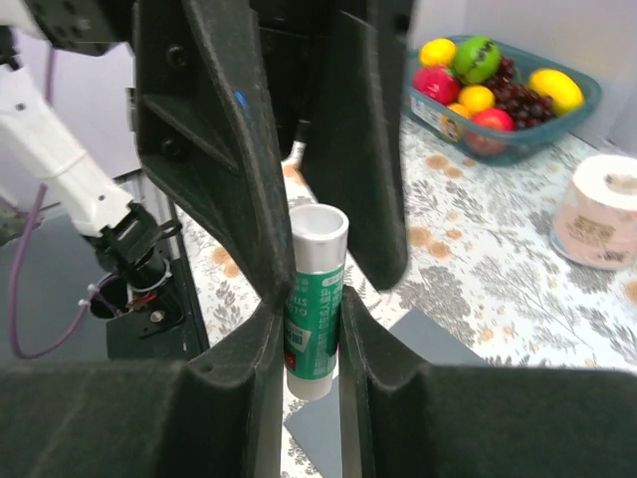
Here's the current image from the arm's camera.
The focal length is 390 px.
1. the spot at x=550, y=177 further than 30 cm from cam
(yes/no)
yes
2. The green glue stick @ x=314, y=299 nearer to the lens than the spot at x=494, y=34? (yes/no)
yes
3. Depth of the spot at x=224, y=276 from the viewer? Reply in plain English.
Relative to the camera, the spot at x=224, y=276 sits at a depth of 59.5 cm.
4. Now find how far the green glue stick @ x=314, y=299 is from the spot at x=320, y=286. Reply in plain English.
The segment joining the spot at x=320, y=286 and the green glue stick @ x=314, y=299 has a length of 0.5 cm.
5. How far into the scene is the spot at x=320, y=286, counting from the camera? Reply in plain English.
Relative to the camera, the spot at x=320, y=286 sits at a depth of 11.2 cm.
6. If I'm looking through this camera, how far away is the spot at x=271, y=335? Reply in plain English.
The camera is separated from the spot at x=271, y=335 by 9.7 cm.
